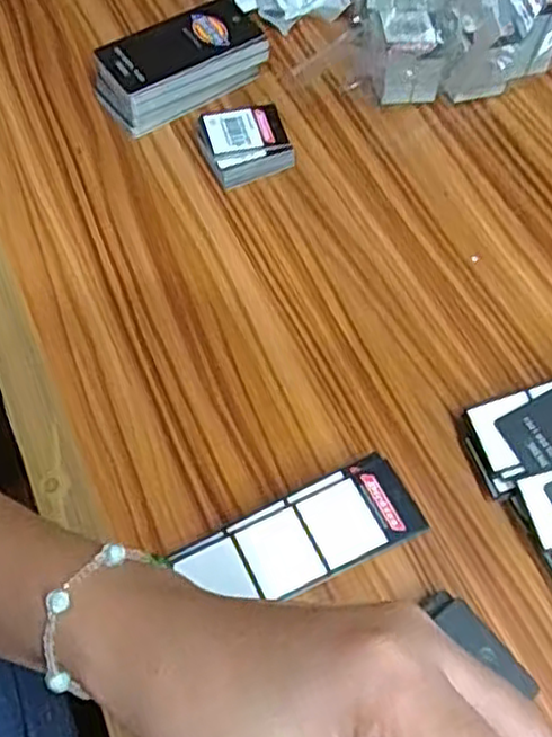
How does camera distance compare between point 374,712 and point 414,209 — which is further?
point 414,209

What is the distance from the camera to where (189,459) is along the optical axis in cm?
40.3

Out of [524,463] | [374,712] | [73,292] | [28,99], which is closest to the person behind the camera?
[374,712]

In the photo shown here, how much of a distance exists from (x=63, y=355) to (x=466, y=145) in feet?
1.05

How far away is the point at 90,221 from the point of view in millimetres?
464

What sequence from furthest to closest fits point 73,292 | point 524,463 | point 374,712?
point 73,292, point 524,463, point 374,712

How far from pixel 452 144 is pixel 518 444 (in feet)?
0.80

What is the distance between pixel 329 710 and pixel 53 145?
16.42 inches

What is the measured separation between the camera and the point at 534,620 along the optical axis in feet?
1.23

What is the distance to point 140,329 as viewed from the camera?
434 millimetres

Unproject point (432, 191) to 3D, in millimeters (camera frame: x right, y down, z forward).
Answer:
(111, -128, 546)

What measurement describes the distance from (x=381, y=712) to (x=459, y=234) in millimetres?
427

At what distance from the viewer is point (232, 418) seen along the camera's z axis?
0.42 m

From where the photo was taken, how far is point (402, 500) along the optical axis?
372 mm

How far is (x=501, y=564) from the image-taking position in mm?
388

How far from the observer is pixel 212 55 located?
0.49m

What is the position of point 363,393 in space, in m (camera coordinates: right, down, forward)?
(0.048, 0.013, 0.428)

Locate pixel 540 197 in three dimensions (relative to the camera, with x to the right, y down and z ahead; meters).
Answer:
(0.183, -0.120, 0.537)

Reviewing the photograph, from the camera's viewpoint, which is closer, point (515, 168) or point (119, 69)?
point (119, 69)

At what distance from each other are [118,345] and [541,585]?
0.25 metres

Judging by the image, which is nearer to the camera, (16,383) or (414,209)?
(16,383)

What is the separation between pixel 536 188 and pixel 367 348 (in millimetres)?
197

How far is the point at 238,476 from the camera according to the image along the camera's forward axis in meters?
0.40
